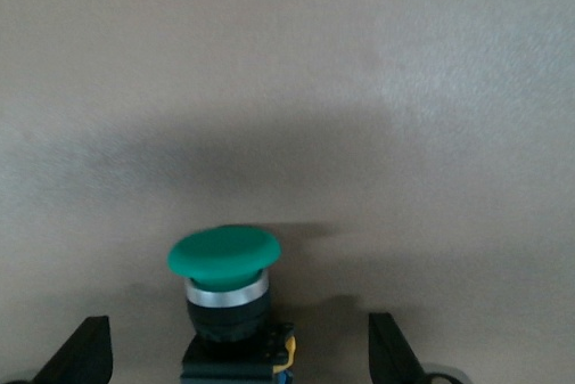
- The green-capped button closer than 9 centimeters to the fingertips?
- yes
